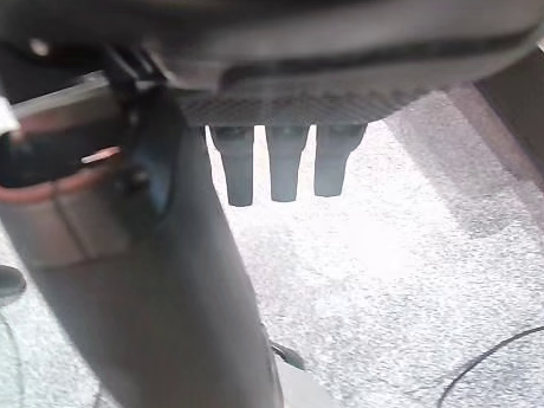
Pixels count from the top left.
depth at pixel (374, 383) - 53.3 centimetres
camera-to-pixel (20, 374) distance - 52.5 centimetres
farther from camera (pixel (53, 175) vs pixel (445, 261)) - pixel (445, 261)
